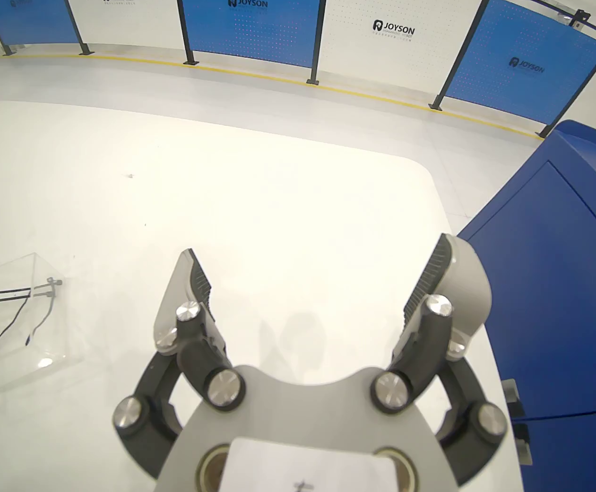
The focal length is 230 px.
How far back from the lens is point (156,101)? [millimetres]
The camera is 1980 mm from point (156,101).
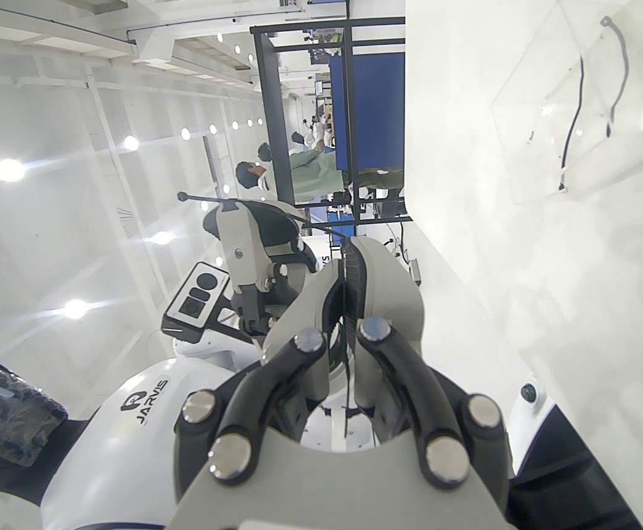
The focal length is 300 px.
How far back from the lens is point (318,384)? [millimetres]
The camera is 88 mm from point (318,384).
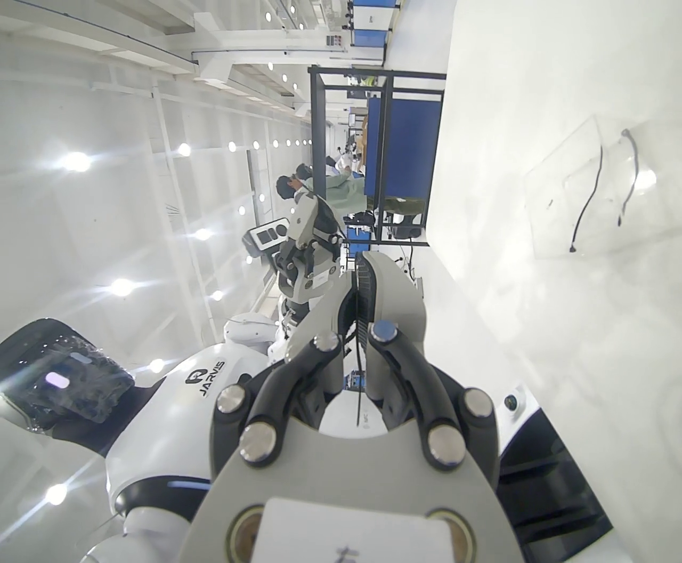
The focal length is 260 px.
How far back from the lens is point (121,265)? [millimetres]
The camera is 3144 mm from point (121,265).
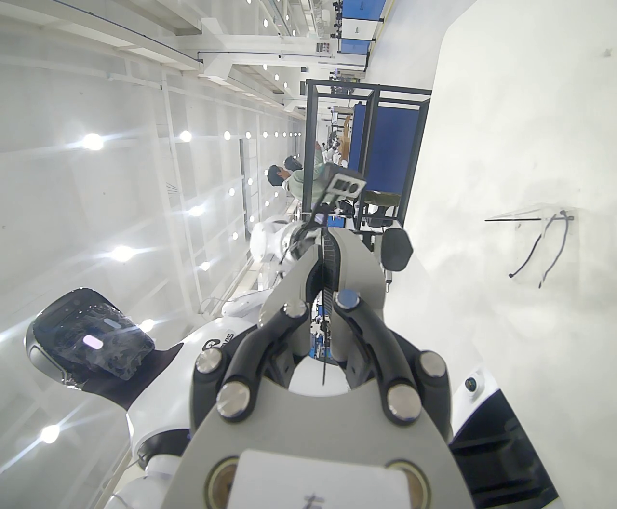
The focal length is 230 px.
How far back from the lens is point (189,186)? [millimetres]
The camera is 4379 mm from point (189,186).
